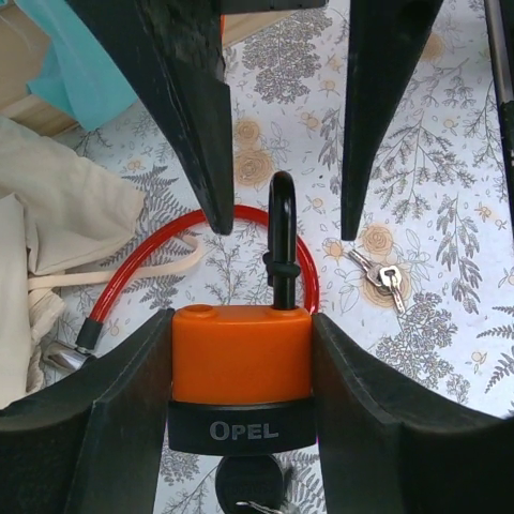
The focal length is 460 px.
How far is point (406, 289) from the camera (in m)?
0.39
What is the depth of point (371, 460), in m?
0.07
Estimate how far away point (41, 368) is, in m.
0.41
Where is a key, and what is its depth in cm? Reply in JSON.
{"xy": [389, 272], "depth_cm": 39.5}
